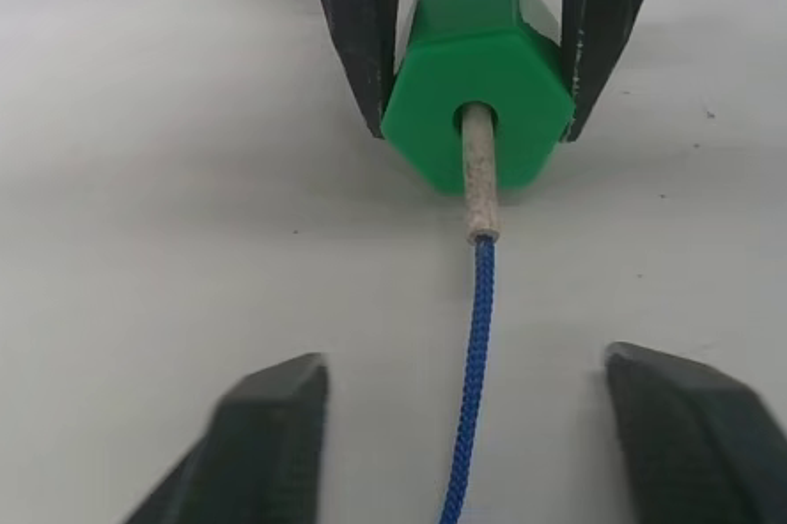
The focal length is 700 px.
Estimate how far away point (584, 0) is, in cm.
10.0
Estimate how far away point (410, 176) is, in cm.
12.6
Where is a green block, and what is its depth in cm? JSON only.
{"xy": [483, 48], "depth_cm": 10.0}
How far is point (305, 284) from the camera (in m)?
0.114
